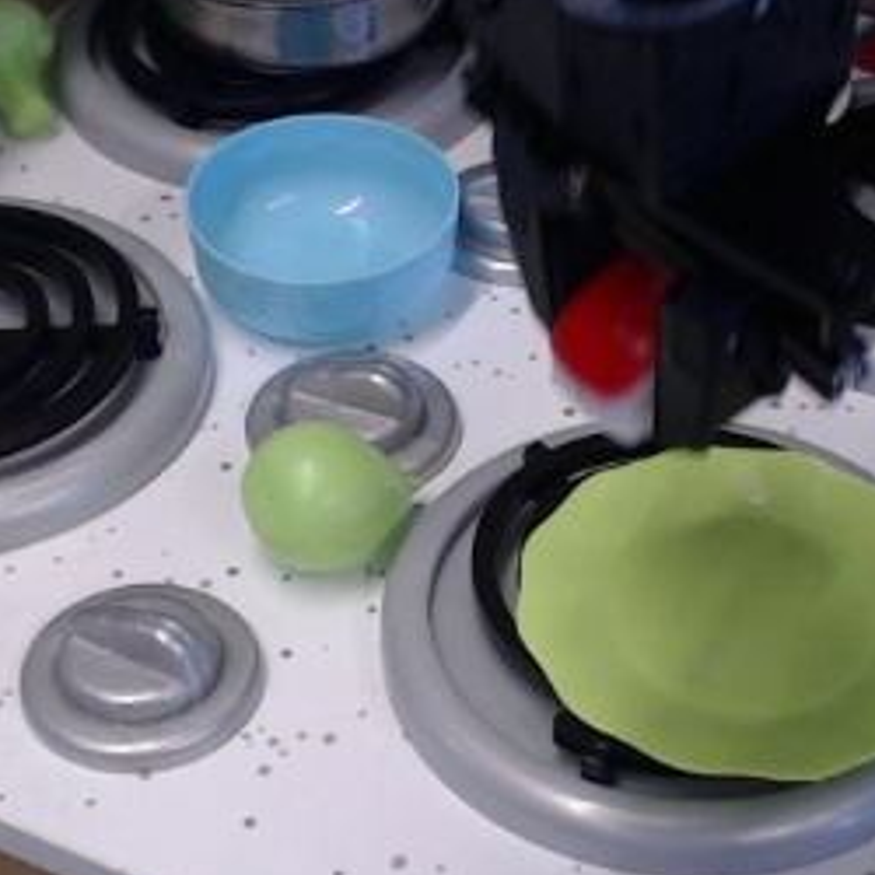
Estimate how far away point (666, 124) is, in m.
0.346
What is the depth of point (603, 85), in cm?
35.2
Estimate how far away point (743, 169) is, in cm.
36.4
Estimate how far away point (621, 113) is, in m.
0.354
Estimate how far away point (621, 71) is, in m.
0.345
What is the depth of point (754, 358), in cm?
38.3
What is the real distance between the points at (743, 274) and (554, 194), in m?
0.046
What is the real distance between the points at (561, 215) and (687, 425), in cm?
4.7
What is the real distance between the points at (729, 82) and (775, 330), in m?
0.045
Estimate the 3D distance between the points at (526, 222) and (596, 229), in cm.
2.0
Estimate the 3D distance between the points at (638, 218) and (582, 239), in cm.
3.1
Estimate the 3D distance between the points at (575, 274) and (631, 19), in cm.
10.3
